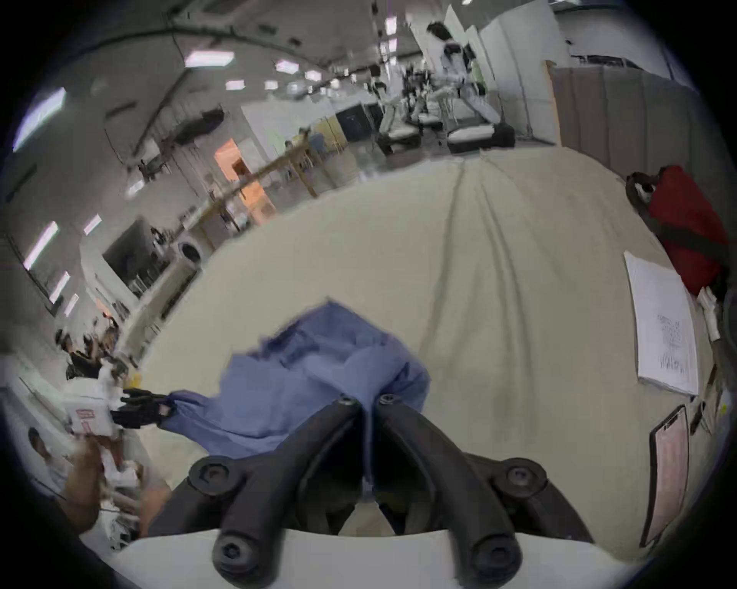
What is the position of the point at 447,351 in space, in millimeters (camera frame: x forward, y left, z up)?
(234, -90, -65)

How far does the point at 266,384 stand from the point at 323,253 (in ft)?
1.160

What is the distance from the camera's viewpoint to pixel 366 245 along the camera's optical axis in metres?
0.459

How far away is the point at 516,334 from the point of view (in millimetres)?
209

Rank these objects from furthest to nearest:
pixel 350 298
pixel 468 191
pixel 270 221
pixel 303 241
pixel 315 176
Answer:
pixel 315 176
pixel 270 221
pixel 303 241
pixel 468 191
pixel 350 298

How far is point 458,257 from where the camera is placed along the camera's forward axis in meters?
0.328

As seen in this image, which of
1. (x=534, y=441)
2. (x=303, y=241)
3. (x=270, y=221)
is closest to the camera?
(x=534, y=441)

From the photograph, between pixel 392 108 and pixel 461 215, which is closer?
pixel 461 215

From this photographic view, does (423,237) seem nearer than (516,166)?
Yes

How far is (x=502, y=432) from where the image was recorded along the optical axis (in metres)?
0.151

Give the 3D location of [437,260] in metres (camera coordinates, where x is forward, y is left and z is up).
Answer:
(0.341, -0.113, 0.055)

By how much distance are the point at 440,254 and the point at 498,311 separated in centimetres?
14.7

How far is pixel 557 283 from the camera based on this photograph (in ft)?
0.720

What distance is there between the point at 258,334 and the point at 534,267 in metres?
0.497

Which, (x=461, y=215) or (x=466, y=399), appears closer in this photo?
(x=466, y=399)

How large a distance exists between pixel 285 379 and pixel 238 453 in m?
0.109

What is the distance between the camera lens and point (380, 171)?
2.661 m

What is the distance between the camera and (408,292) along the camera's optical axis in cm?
32.0

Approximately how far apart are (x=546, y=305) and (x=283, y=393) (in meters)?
0.323

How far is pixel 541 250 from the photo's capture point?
26.4 cm

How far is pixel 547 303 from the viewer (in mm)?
212

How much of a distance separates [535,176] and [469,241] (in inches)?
13.78

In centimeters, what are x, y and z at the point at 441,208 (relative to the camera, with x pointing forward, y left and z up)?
(45.3, -16.5, 19.6)
